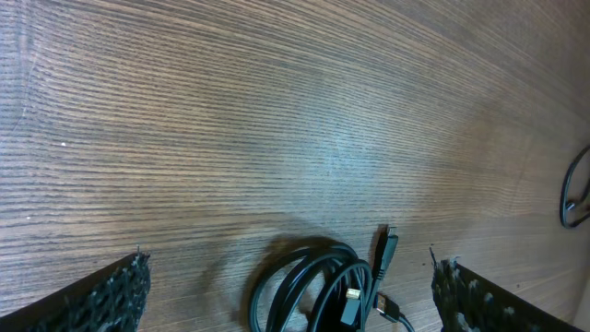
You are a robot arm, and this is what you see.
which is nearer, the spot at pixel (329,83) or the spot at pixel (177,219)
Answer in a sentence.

That's the spot at pixel (177,219).

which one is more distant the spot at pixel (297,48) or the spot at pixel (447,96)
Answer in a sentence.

The spot at pixel (447,96) is the farther one.

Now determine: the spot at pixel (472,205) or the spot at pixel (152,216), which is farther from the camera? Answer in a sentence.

That's the spot at pixel (472,205).

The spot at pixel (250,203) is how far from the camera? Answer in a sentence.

I'd estimate 17.2 cm.

